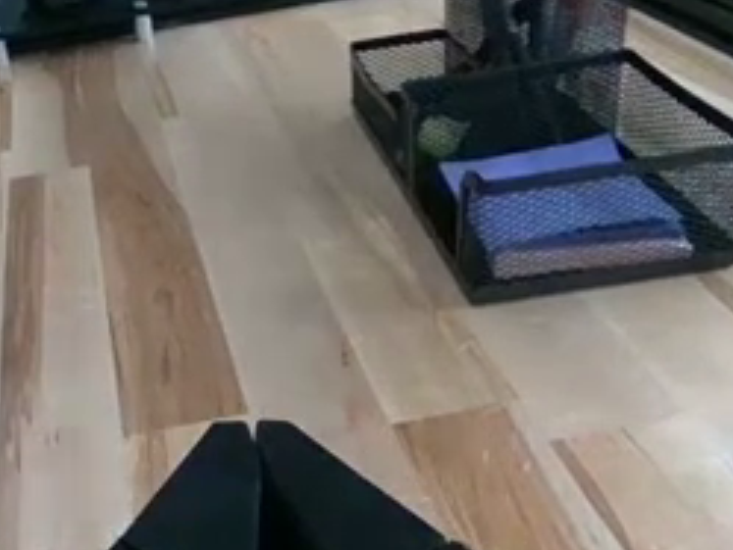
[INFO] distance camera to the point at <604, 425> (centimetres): 32.4
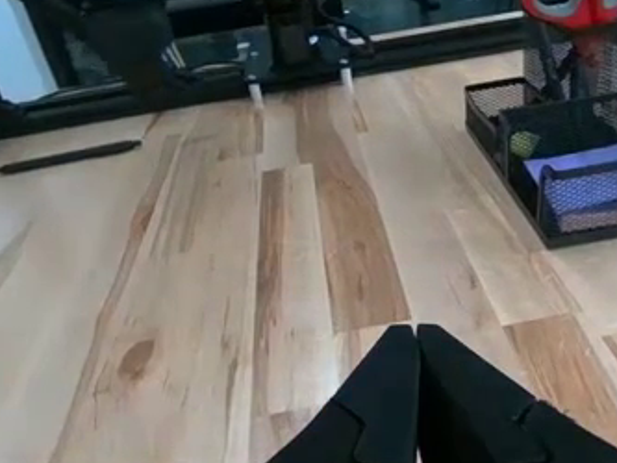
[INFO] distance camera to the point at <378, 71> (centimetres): 69.5
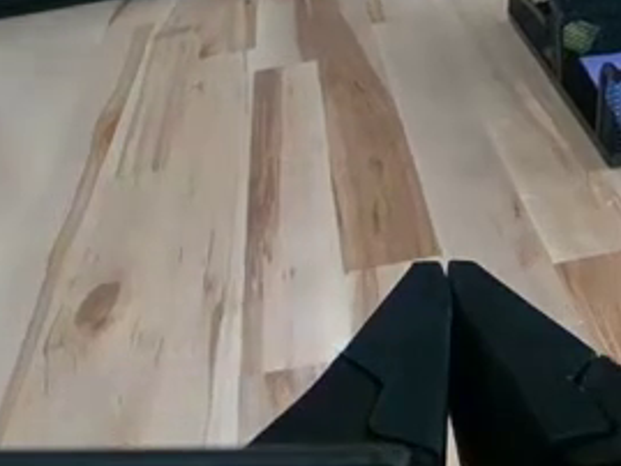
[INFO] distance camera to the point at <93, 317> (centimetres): 33.6
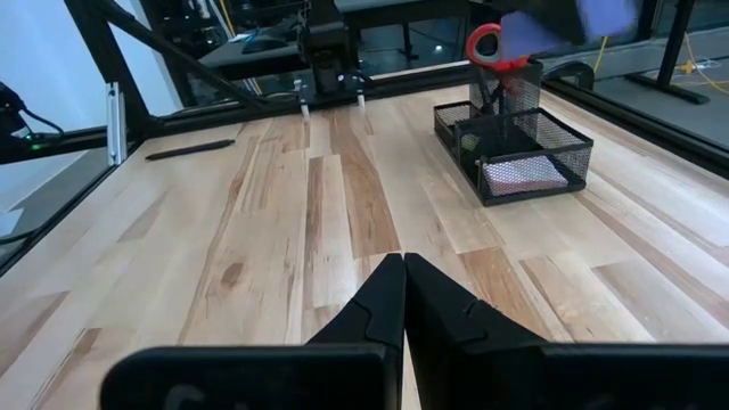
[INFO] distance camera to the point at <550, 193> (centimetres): 36.5
